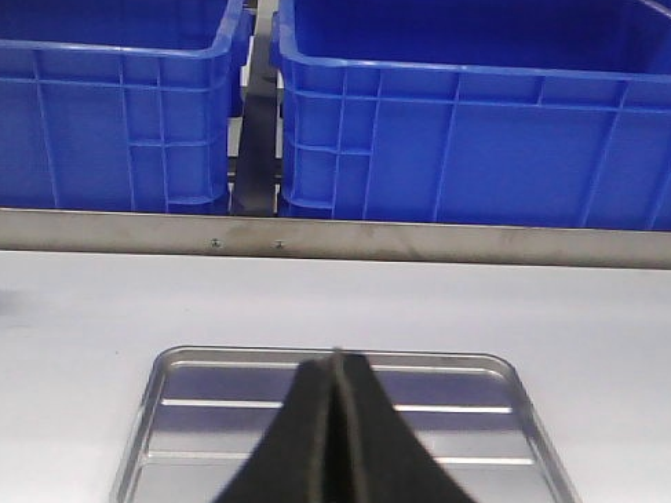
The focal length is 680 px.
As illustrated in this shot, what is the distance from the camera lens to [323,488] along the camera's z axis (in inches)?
3.09

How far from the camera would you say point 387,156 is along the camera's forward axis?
0.58 metres

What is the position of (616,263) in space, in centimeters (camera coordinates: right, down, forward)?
(25.8, 1.1, 63.4)

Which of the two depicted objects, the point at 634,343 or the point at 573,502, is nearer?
the point at 573,502

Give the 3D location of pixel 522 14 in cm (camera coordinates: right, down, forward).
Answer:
(22.6, -28.7, 81.9)

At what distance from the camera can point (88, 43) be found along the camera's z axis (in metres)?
0.80

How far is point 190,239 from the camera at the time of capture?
60.1cm

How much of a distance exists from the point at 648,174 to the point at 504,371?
25.6 centimetres

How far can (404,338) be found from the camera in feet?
1.65

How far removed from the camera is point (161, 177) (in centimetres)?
57.8

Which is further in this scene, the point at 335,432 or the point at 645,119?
the point at 645,119

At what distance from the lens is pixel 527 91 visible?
0.55 meters

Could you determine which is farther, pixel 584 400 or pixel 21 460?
pixel 584 400

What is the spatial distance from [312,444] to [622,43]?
85.7 centimetres

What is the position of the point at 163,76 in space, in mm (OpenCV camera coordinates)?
(-135, -137, 525)

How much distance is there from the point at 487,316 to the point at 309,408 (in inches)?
18.16

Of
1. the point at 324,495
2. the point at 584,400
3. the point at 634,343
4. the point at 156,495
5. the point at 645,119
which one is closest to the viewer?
the point at 324,495

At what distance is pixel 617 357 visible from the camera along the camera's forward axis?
19.64 inches

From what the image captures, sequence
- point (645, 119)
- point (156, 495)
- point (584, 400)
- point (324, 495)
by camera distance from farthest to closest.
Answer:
point (645, 119) → point (584, 400) → point (156, 495) → point (324, 495)

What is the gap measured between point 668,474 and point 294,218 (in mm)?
343

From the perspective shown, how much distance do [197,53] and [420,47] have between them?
0.39 metres

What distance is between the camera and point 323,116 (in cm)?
55.6

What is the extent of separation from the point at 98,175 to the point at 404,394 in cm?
32.1
